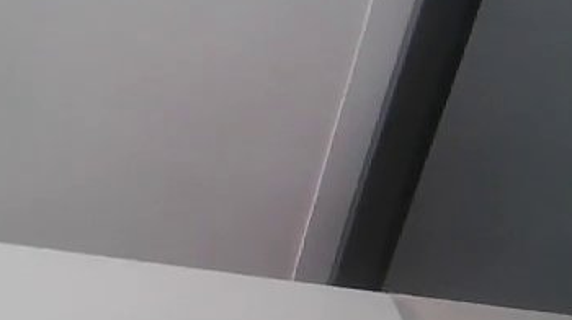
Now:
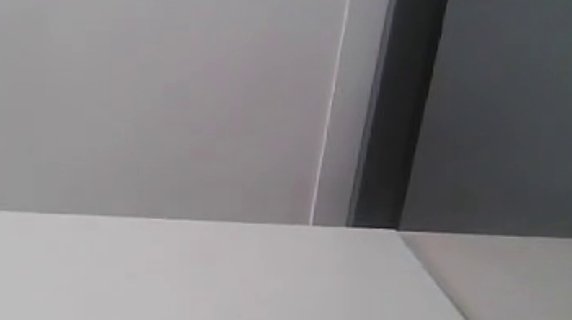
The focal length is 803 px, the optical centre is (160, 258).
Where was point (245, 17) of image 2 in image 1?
[257, 27]
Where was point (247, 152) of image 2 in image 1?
[246, 165]
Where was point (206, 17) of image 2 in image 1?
[216, 24]
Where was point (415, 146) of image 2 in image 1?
[420, 178]
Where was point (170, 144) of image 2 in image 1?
[168, 150]
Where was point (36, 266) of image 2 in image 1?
[14, 319]
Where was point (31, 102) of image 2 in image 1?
[27, 94]
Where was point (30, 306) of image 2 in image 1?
out of view
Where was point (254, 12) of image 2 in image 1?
[266, 23]
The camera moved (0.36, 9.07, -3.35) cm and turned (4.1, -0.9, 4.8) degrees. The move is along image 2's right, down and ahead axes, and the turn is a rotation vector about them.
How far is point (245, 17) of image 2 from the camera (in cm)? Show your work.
In image 1: (257, 27)
Lens distortion: small
Corrected for the turn = (257, 27) rotated by (-4.1, 0.9, -4.8) degrees = (251, 80)
Parallax in y = 80 − 17 = 63 px
Pixels from centre = 80 − 258 = -178 px
Depth = (focal length × move down − pixels from centre × move ahead) ÷ parallax = (803 × 9.07 − (-178) × (-3.35)) ÷ 63 = (7283.21 − 596.3) ÷ 63 = 6686.91 ÷ 63 = 106.1 cm
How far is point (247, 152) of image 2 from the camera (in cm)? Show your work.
In image 1: (246, 165)
Lens distortion: small
Corrected for the turn = (246, 165) rotated by (-4.1, 0.9, -4.8) degrees = (253, 215)
Parallax in y = 215 − 152 = 63 px
Pixels from centre = 215 − 258 = -43 px
Depth = (focal length × move down − pixels from centre × move ahead) ÷ parallax = (803 × 9.07 − (-43) × (-3.35)) ÷ 63 = (7283.21 − 144.05) ÷ 63 = 7139.16 ÷ 63 = 113.3 cm
